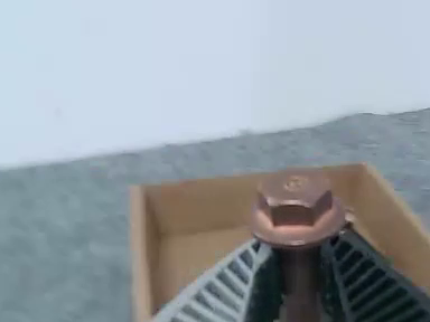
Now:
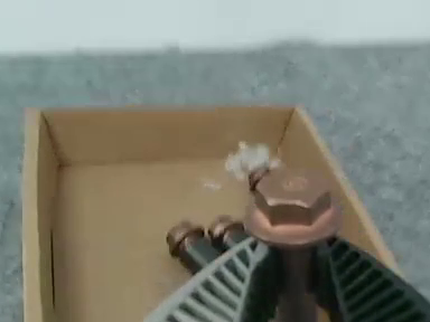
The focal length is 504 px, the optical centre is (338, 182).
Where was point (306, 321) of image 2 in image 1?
on the gripper
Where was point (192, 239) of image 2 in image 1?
hidden
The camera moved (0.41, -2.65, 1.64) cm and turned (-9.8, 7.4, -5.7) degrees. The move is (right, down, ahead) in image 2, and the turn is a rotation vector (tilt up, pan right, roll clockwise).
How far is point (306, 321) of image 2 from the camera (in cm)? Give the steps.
Match in image 1: it moves with the camera, so can't triangulate
Estimated depth: about 13.4 cm
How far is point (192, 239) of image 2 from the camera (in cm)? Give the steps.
Match in image 1: hidden, so can't triangulate
Estimated depth: about 29.3 cm
